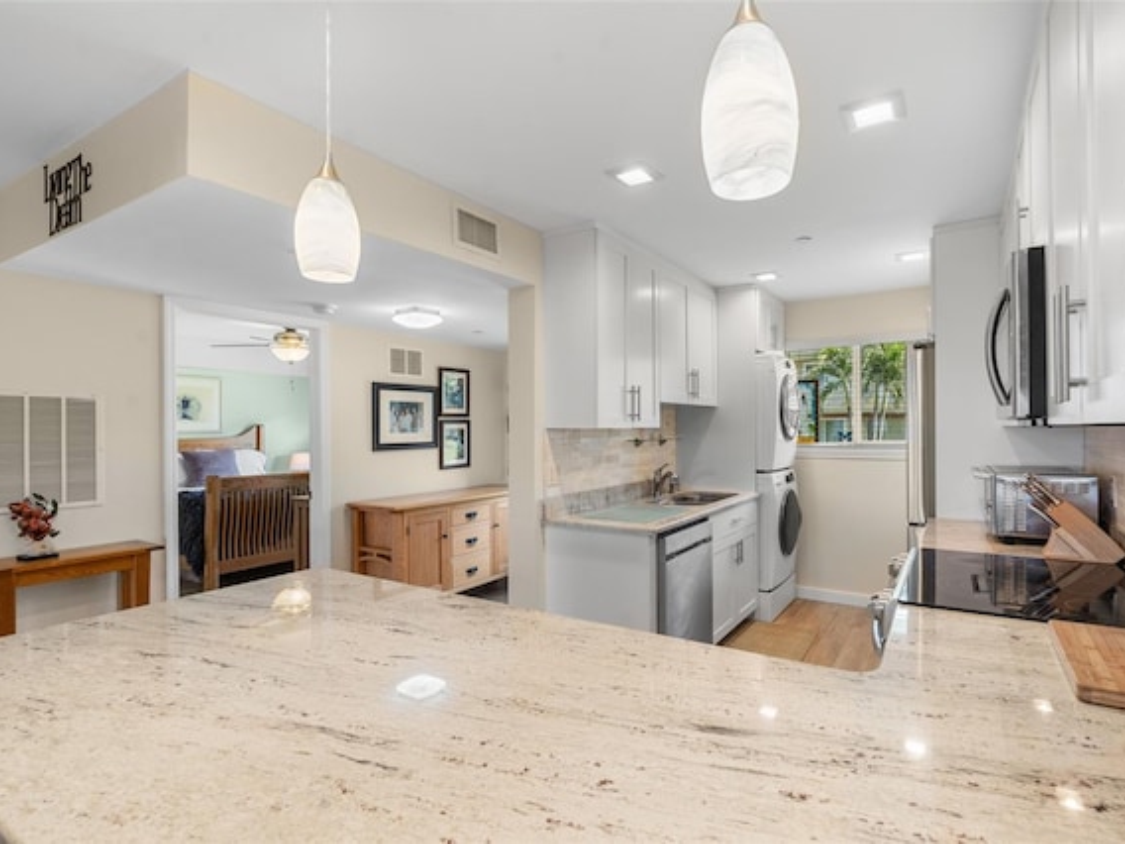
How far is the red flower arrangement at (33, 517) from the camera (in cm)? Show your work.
Endpoints: (7, 507), (59, 507)
True span ≈ 23.3 cm
Apparent span = 59 - 7 = 52 px
Focal length ≈ 610 px
Depth = focal length * true span / apparent span = 610 * 23.3 / 52 = 273.3 cm
